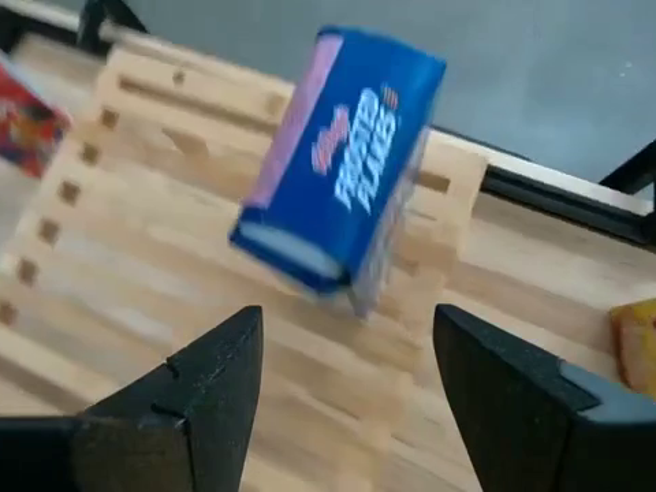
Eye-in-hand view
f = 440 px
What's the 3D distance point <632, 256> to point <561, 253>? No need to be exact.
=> About 2 inches apart.
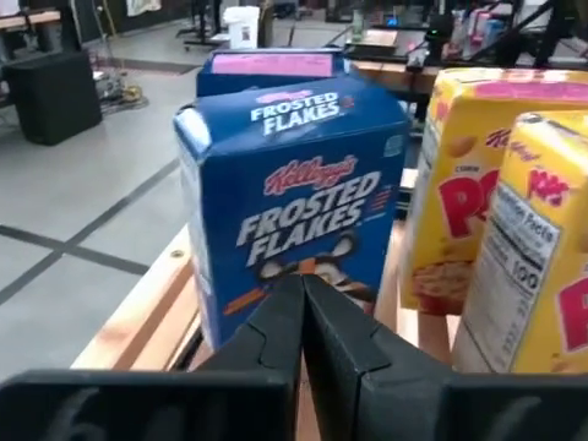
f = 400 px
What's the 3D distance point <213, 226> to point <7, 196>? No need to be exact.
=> About 107 inches apart.
